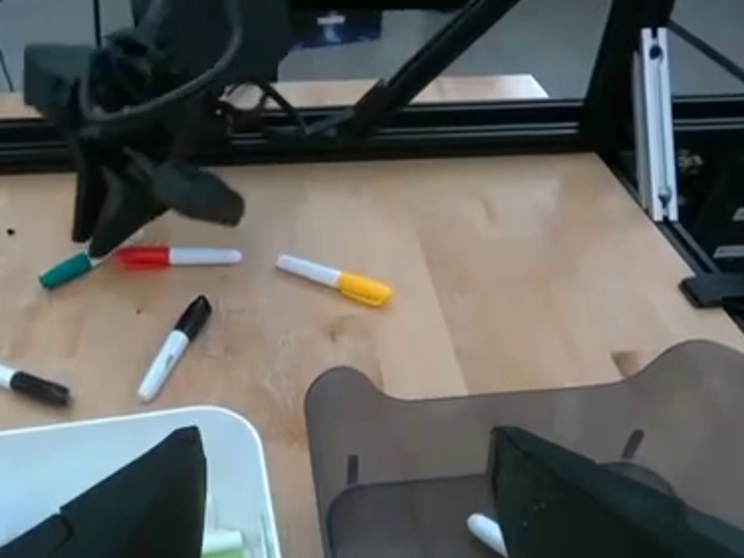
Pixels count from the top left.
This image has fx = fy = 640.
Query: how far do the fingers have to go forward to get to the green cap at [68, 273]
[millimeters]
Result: Something like 340 mm.
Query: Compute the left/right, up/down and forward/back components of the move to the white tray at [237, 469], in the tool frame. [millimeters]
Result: Move 30 mm left, 87 mm down and 135 mm forward.
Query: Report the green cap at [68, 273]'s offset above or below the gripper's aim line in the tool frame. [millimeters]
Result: The up/down offset of the green cap at [68, 273] from the tool axis, in the gripper frame, is 55 mm down.
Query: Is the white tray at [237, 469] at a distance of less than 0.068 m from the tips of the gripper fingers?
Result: Nope.
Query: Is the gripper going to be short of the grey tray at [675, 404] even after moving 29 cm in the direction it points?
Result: Nope.
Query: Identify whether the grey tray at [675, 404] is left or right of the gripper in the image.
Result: Right, that's it.
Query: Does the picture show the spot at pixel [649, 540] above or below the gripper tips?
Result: In the picture, the spot at pixel [649, 540] is below the gripper tips.
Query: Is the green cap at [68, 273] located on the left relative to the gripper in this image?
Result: Yep.
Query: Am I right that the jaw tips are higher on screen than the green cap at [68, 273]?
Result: Nope.
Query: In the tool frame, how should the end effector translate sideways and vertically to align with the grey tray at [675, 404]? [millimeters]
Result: To line the gripper up with the grey tray at [675, 404] in its own frame, it should move 169 mm right and 73 mm down.
